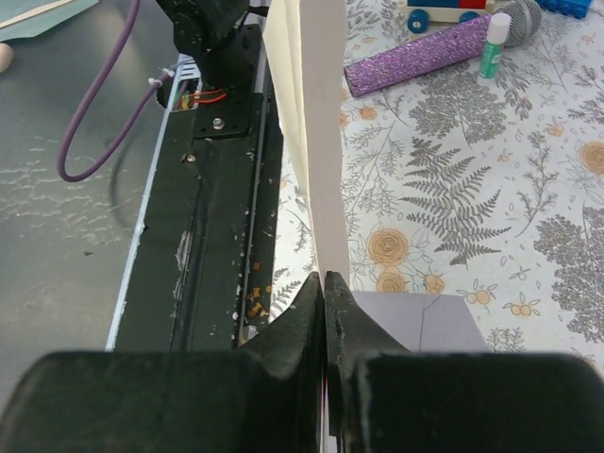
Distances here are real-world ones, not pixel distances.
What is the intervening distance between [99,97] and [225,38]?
22.5 cm

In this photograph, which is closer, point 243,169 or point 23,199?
point 243,169

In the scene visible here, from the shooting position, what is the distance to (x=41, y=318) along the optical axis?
0.433m

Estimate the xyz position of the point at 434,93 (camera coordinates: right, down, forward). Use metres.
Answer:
(0.157, -0.157, 0.475)

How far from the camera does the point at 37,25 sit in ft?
2.272

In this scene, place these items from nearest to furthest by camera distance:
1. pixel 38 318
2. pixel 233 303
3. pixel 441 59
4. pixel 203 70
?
pixel 233 303 < pixel 38 318 < pixel 441 59 < pixel 203 70

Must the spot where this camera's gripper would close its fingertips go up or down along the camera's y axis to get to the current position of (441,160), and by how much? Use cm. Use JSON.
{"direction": "up", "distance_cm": 9.0}

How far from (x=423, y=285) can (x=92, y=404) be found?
366 mm

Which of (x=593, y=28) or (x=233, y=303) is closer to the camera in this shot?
(x=233, y=303)

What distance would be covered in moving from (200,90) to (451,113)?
31.9cm

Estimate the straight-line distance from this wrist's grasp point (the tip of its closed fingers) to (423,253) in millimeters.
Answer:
261

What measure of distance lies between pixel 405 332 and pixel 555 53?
38.6cm

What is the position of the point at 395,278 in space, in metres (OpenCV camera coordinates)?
(0.089, 0.049, 0.380)

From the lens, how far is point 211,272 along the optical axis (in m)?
0.421

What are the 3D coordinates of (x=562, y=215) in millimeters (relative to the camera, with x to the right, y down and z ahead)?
(251, -11, 375)

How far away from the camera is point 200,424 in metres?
0.030

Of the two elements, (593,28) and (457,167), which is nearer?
(457,167)

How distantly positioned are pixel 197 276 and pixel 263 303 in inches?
2.96

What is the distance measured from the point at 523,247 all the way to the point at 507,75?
0.223 metres

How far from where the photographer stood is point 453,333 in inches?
13.64

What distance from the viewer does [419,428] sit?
1.14 inches

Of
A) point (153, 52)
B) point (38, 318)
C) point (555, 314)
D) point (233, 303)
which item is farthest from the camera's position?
point (153, 52)

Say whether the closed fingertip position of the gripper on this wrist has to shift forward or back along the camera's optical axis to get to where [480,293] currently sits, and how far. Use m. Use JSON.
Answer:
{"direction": "forward", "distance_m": 0.209}

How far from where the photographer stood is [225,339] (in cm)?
38.6

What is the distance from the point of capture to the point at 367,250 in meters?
0.399

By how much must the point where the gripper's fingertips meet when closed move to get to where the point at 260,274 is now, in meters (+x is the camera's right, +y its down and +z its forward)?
(-0.050, 0.028, 0.268)

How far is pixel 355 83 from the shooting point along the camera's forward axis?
18.62 inches
